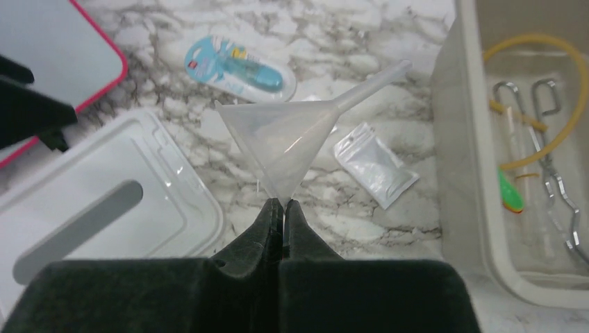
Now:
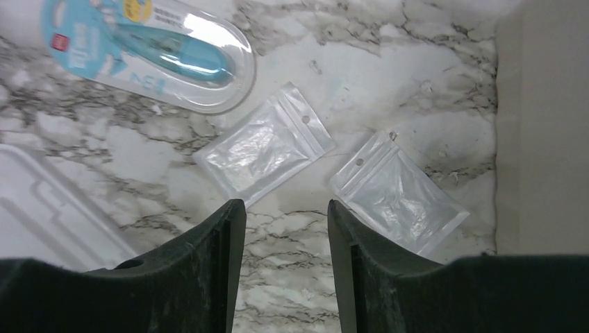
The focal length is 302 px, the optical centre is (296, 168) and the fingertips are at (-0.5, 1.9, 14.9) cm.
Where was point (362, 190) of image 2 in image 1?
[353, 157]
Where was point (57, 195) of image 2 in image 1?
[164, 138]
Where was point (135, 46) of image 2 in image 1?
[233, 68]
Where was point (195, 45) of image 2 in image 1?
[266, 70]
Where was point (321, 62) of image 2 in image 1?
[333, 88]
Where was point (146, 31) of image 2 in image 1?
[241, 61]
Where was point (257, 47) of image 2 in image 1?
[298, 78]
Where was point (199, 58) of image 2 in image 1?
[267, 77]
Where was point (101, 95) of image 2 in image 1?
[205, 92]
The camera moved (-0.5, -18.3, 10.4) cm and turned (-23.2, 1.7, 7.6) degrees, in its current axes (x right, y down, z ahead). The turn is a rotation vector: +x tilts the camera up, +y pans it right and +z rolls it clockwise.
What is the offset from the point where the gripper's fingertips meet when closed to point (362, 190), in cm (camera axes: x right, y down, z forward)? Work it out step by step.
Match in image 1: (353, 157)
Lens distortion: small
Corrected for the turn = (353, 157) rotated by (23.2, -1.7, -7.6) degrees = (338, 18)
Parallax in y = 18 - 190 = -172 px
Pixels from centre = 18 - 168 = -150 px
Depth = (focal length × move down - pixels from centre × move ahead) / parallax = (302 × (-18.3) - (-150) × 10.4) / (-172) = (-5526.6 - (-1560)) / (-172) = -3966.6 / (-172) = 23.1 cm
Right of the camera = (x - centre x) × depth / focal length = (362 - 296) × 23.1 / 302 = 5.0 cm
Down from the camera = (y - centre y) × depth / focal length = (190 - 168) × 23.1 / 302 = 1.7 cm
Offset = (right, down, depth) - fingertips = (5.0, 1.7, 23.1) - (-0.5, 1.9, 14.9) = (5.5, -0.2, 8.2) cm
Would closing now pinch that exact spot? no
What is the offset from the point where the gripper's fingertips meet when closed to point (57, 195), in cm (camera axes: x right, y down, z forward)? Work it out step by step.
Match in image 1: (164, 138)
Lens distortion: small
Corrected for the turn = (164, 138) rotated by (23.2, -1.7, -7.6) degrees = (124, 23)
Parallax in y = 23 - 195 = -172 px
Pixels from centre = 23 - 168 = -145 px
Depth = (focal length × move down - pixels from centre × move ahead) / parallax = (302 × (-18.3) - (-145) × 10.4) / (-172) = (-5526.6 - (-1508)) / (-172) = -4018.6 / (-172) = 23.4 cm
Right of the camera ≈ -18.7 cm
Down from the camera ≈ 2.1 cm
Offset = (right, down, depth) - fingertips = (-18.7, 2.1, 23.4) - (-0.5, 1.9, 14.9) = (-18.2, 0.2, 8.5) cm
Would closing now pinch that exact spot? no
